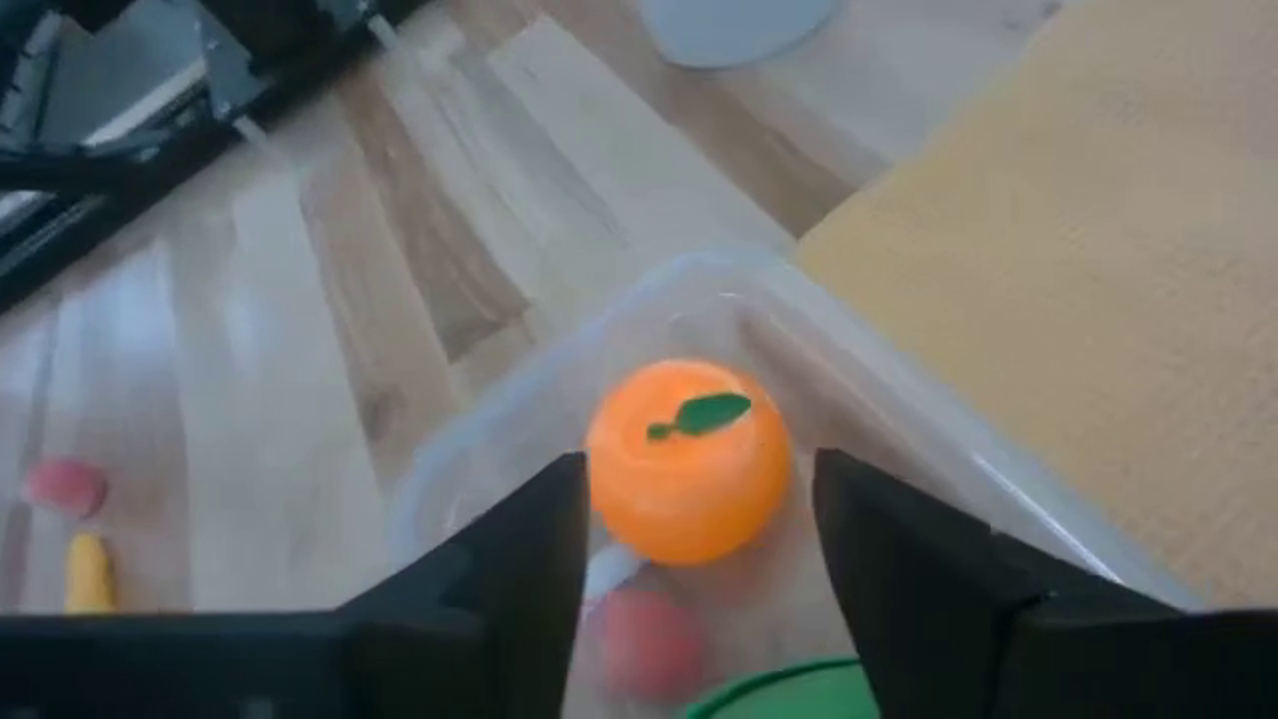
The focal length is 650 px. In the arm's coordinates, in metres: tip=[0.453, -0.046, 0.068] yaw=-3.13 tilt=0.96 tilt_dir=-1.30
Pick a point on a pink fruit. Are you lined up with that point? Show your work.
Pink fruit: at (64, 488)
Spot straight below the gripper: (784, 581)
Offset right in the image ≈ -0.309 m
Offset up in the image ≈ 0.063 m
Image right, in the arm's axes = (cos(yaw), sin(yaw)) = (cos(-3.13), sin(-3.13)) = (-1.000, -0.012)
Image up, in the arm's axes = (-sin(yaw), cos(yaw)) = (0.012, -1.000)
Move = offset right × image right + offset up × image up = -0.309 × (-1.000, -0.012) + 0.063 × (0.012, -1.000) = (0.310, -0.059) m
Goal = tip + move = (0.453, -0.046) + (0.310, -0.059) = (0.763, -0.105) m
Distance to move = √(0.310² + (-0.059)²) = 0.316 m
Lined up (within 0.02 m)? 0.316 ≥ 0.02, so no
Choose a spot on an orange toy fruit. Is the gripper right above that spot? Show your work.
Orange toy fruit: at (685, 438)
Spot straight below the gripper: (784, 581)
Offset right in the image ≈ -0.012 m
Offset up in the image ≈ 0.023 m
Image right, in the arm's axes = (cos(yaw), sin(yaw)) = (cos(-3.13), sin(-3.13)) = (-1.000, -0.012)
Image up, in the arm's axes = (-sin(yaw), cos(yaw)) = (0.012, -1.000)
Move = offset right × image right + offset up × image up = -0.012 × (-1.000, -0.012) + 0.023 × (0.012, -1.000) = (0.012, -0.023) m
Goal = tip + move = (0.453, -0.046) + (0.012, -0.023) = (0.465, -0.069) m
Distance to move = √(0.012² + (-0.023)²) = 0.026 m
Lined up (within 0.02 m)? 0.026 ≥ 0.02, so no
